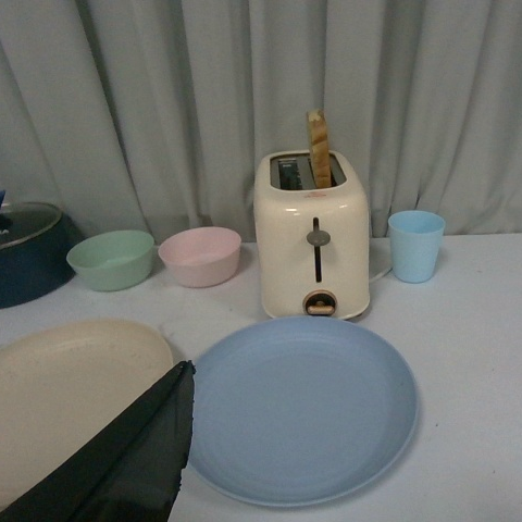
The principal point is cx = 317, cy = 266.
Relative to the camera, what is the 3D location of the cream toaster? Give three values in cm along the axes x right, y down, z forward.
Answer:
(-0.7, -4.0, 46.1)
